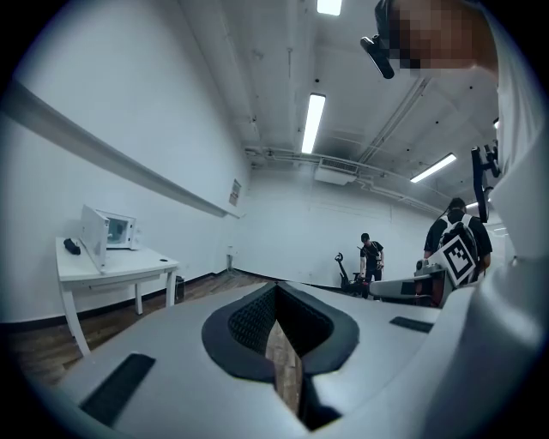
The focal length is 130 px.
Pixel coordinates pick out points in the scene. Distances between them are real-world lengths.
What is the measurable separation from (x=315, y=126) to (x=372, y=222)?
117.90 inches

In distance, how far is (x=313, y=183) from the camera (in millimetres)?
3437

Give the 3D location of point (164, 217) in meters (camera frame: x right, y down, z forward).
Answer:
(-1.351, -0.029, 1.287)

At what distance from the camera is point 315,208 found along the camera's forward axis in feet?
10.885

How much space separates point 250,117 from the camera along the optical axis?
1.895 metres

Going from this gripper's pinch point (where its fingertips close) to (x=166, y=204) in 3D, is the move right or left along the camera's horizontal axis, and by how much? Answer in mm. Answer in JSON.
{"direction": "left", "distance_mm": 1331}

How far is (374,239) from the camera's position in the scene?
3.045m

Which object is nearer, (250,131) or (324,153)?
(250,131)

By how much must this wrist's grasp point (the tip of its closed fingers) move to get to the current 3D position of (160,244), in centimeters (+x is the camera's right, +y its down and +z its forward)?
(-141.5, 25.5, 115.7)

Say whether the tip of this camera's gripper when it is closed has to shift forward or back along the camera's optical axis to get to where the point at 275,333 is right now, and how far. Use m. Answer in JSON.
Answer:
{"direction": "forward", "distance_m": 1.099}

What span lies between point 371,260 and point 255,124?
3.664 m

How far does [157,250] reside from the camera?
4.007 ft

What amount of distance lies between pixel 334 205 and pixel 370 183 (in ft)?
3.600

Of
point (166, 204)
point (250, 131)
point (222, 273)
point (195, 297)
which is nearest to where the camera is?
point (166, 204)

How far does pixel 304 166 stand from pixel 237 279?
11.331ft

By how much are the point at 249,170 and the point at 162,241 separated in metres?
2.718

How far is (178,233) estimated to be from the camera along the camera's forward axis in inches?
61.56

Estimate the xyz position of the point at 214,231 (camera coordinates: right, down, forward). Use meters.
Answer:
(-1.249, 0.249, 2.473)

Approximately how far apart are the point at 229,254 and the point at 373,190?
4070 mm

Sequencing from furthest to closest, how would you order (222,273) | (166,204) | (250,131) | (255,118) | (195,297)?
(222,273), (250,131), (255,118), (195,297), (166,204)

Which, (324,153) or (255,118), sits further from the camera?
(324,153)

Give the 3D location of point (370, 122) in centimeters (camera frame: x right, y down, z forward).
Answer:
(169.8, -175.8, 168.3)

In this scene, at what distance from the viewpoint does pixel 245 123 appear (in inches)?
82.03

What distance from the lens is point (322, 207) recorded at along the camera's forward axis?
10.856 ft

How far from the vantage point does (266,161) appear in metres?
3.307

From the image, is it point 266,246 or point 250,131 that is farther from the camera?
point 266,246

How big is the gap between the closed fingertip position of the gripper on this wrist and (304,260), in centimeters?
324.1
